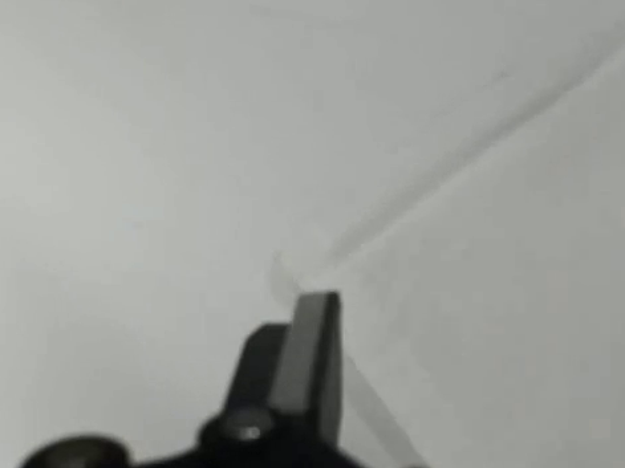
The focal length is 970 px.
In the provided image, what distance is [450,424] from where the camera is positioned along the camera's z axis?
0.221 metres

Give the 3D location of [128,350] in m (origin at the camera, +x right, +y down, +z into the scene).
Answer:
(-0.041, 0.026, 0.226)

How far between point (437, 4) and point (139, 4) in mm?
69

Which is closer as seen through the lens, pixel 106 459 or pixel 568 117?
pixel 106 459

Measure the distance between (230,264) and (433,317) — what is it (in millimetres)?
48

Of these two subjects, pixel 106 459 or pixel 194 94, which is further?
pixel 194 94

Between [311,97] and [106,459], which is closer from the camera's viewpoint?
[106,459]

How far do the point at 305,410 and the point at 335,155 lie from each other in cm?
11.0

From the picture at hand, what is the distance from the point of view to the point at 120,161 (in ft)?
0.753

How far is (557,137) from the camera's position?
219mm

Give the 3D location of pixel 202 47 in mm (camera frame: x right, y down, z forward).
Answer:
(-25, -43, 229)

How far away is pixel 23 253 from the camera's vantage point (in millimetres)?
229

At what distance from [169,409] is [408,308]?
0.058 meters

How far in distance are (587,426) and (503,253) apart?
4.4cm

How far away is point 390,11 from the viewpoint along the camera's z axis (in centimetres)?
22.4

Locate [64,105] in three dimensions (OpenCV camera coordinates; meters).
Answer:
(-0.056, -0.030, 0.231)

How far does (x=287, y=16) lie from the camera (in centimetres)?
22.7

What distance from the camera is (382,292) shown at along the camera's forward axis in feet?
0.733

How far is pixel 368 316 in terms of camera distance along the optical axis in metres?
0.224

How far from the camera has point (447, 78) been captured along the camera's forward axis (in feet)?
0.730

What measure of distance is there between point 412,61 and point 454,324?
0.202ft
